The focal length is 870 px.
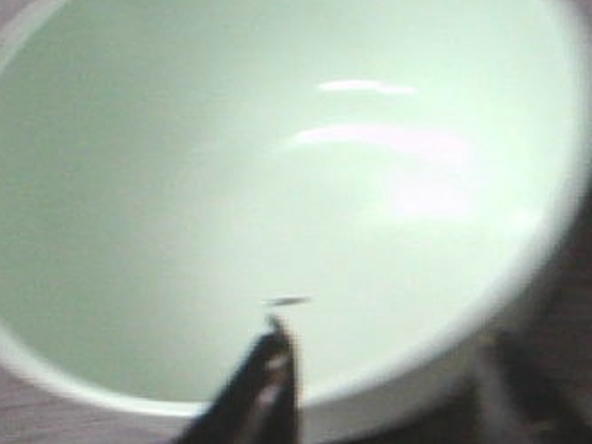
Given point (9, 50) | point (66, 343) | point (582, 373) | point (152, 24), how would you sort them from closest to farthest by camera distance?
1. point (66, 343)
2. point (582, 373)
3. point (9, 50)
4. point (152, 24)

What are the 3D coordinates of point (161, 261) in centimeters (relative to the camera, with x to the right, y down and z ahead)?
(-4.8, 1.4, 32.2)

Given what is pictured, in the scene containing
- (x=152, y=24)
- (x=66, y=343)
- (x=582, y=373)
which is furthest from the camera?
(x=152, y=24)

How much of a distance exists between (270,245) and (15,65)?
0.108 metres

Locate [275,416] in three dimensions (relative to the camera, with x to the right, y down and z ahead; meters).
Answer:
(-0.002, 0.020, 0.094)

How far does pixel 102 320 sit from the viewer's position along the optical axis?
0.287 metres

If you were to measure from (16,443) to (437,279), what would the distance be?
0.157 m

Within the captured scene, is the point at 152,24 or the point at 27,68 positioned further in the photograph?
the point at 152,24

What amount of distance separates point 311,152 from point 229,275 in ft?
0.200

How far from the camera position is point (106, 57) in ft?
1.061

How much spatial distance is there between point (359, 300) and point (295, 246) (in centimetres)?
3.6

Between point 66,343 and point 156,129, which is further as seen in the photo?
point 156,129

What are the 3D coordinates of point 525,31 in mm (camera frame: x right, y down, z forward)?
(74, -61, 272)

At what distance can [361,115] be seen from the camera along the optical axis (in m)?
0.347

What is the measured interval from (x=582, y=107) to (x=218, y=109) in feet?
0.531

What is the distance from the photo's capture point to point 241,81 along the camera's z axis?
348mm

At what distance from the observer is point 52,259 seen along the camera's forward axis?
288 millimetres

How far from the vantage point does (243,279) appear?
32.4 cm

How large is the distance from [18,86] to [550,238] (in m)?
0.186

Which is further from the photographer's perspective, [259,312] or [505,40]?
[259,312]

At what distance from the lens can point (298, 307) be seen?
0.313 m

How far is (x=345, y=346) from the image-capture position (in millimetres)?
298

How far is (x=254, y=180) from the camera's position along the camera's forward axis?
1.139 ft
